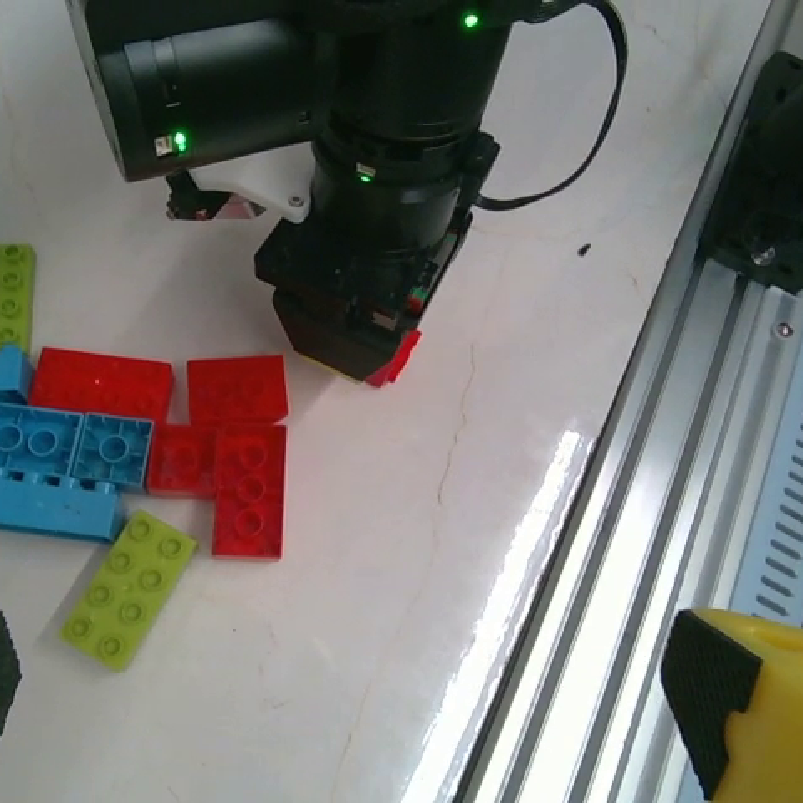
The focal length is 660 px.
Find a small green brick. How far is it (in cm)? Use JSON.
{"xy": [109, 623], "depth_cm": 28.5}
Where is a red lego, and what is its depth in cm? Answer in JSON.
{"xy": [76, 380], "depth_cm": 31.8}
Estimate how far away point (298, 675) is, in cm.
30.5
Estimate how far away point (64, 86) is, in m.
0.399
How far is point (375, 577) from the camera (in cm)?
32.5
